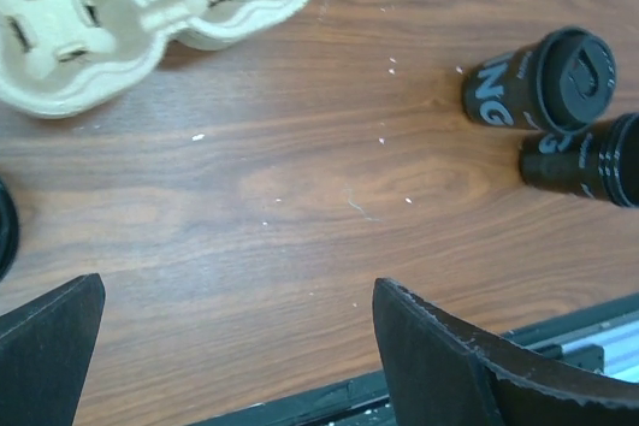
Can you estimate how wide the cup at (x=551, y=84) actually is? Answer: 7.9cm or so.
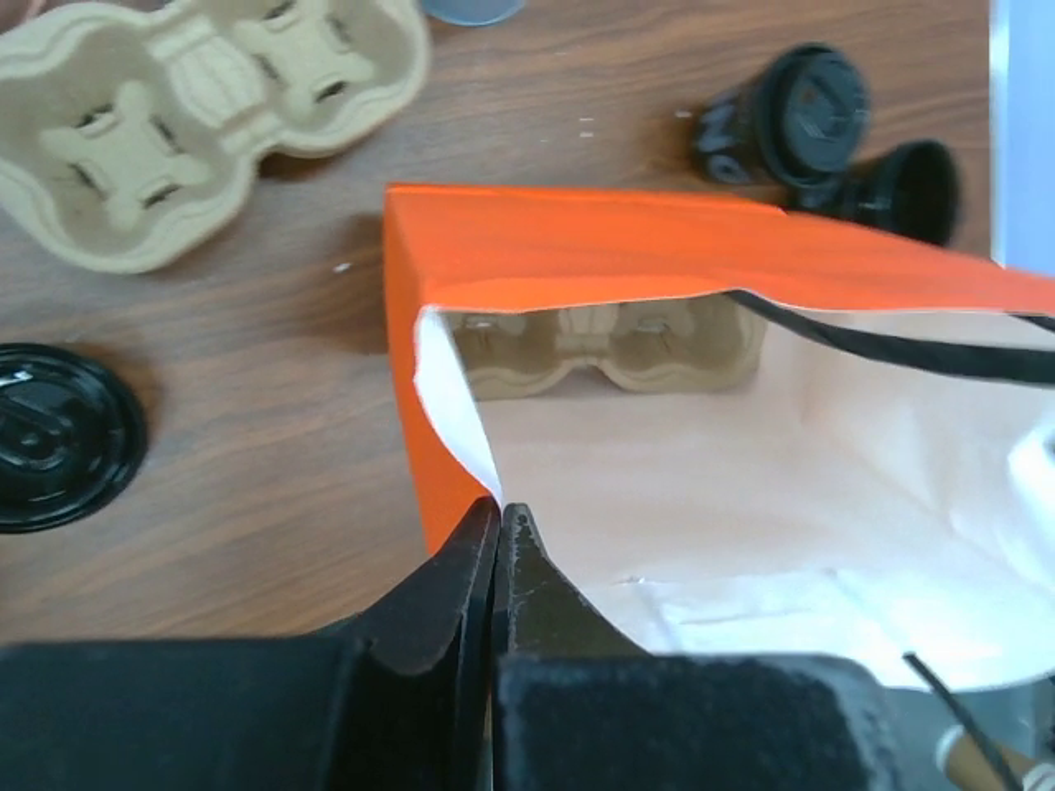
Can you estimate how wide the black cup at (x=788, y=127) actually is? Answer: 10.5cm or so.
